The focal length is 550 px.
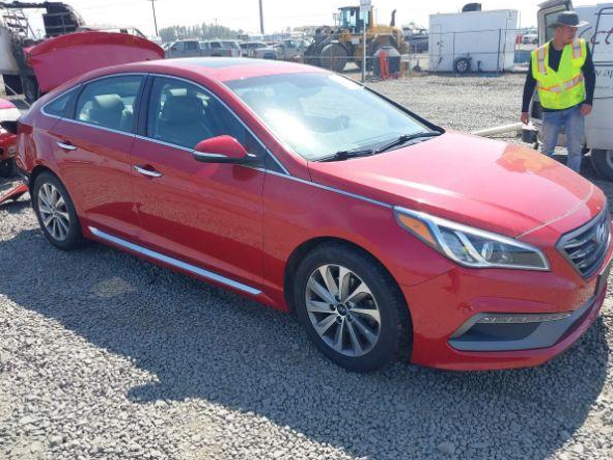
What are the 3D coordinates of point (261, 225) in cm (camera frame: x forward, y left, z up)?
(326, 26, 2)

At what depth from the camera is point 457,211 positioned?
2720 mm

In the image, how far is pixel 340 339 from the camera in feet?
10.4

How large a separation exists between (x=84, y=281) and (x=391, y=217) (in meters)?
2.80

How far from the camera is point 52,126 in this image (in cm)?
473

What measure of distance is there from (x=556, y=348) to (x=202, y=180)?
2.24 metres

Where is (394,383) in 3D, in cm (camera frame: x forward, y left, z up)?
(306, -49, -85)

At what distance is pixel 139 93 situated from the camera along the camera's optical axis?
4070 mm

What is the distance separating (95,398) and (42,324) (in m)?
1.06

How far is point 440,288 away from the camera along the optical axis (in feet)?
8.74

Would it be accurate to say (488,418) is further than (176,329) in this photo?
No

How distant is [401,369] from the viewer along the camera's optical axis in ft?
10.5

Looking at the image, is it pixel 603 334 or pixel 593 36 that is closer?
pixel 603 334

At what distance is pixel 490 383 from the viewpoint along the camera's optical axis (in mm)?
3029

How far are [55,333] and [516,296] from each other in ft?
9.46

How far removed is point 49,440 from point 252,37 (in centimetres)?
6391

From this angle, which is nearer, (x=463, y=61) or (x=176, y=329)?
(x=176, y=329)

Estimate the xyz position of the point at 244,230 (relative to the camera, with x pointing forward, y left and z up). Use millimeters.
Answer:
(3359, 377, 0)

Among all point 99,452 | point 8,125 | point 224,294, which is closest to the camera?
point 99,452

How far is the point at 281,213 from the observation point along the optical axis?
315cm

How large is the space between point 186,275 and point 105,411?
148cm

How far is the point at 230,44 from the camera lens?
1468 inches

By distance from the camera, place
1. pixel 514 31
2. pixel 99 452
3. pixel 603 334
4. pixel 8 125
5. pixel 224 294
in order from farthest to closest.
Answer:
pixel 514 31 > pixel 8 125 > pixel 224 294 > pixel 603 334 > pixel 99 452
